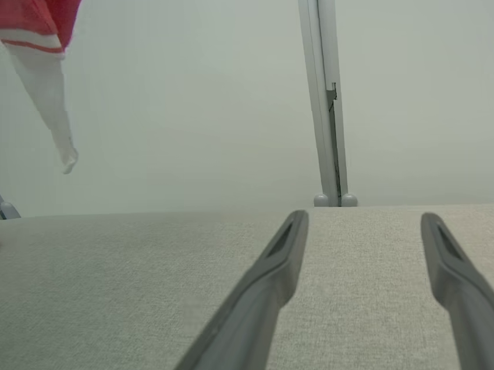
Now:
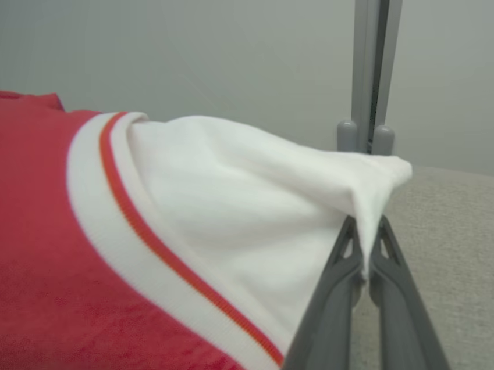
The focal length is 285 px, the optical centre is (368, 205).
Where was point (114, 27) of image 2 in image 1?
[145, 153]
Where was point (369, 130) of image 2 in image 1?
[337, 198]
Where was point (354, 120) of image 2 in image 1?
[325, 193]
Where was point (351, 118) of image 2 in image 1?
[323, 192]
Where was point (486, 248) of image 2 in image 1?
[390, 233]
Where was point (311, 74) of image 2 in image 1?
[289, 167]
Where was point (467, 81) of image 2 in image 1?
[397, 154]
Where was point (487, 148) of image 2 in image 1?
[427, 198]
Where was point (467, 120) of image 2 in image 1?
[406, 180]
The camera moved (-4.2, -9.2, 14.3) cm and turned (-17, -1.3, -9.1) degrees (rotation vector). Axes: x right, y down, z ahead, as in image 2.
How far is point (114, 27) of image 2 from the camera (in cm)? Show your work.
Match in image 1: (145, 153)
Lens distortion: too large to triangulate
Estimated depth ≈ 47.4 cm
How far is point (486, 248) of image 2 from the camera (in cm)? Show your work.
Match in image 1: (390, 233)
Lens distortion: small
Without the rotation = (390, 233) rotated by (17, 1.3, 9.1) degrees = (399, 152)
Disparity in y = 152 - 248 = -96 px
Pixels from centre = 152 - 205 = -53 px
Depth = (focal length · move down - pixels from centre · move ahead) / disparity = (285 · (-9.2) - (-53) · 14.3) / (-96) = (-2622 - (-757.9)) / (-96) = -1864.1 / (-96) = 19.4 cm
